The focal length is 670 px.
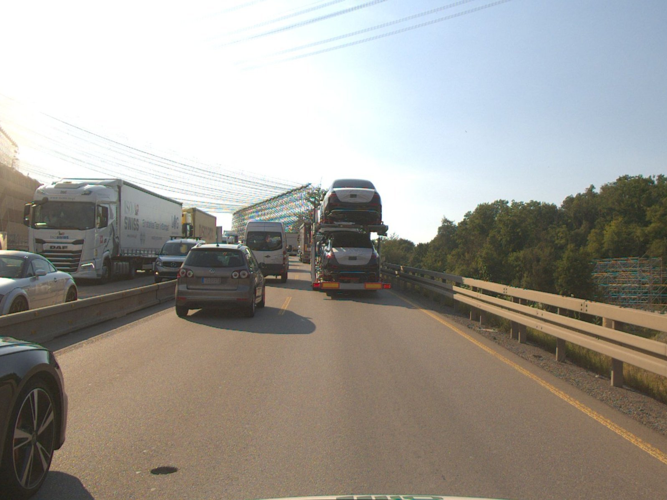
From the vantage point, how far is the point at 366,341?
1137 cm

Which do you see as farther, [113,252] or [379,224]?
[113,252]

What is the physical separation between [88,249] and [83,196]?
1913mm

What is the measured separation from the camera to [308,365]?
9.07 m

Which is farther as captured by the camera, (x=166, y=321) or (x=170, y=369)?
(x=166, y=321)

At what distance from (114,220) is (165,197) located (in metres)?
9.59

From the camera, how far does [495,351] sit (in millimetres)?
10439

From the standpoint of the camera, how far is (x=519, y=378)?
8.21 meters

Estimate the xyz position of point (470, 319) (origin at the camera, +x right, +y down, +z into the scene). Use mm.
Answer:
(3215, 1557, 15663)

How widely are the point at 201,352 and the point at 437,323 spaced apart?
19.6ft

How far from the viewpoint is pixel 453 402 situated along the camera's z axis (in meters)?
6.85

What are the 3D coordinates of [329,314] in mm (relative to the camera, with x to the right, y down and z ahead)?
(-93, 1464, 16061)

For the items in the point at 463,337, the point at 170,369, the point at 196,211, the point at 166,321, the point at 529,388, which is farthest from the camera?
the point at 196,211

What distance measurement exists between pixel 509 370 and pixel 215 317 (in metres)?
7.91

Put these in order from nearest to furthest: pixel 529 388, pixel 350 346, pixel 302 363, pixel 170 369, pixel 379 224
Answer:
pixel 529 388, pixel 170 369, pixel 302 363, pixel 350 346, pixel 379 224

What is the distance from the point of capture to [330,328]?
1309 cm

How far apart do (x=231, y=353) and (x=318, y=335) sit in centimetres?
243

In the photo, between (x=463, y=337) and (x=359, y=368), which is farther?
(x=463, y=337)

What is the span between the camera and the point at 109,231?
1029 inches

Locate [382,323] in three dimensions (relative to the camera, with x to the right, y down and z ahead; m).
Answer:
(1.04, 1.48, 14.28)

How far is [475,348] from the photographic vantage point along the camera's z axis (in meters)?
10.7

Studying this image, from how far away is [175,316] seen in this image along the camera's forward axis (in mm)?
14915

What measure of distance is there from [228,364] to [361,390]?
7.53 feet
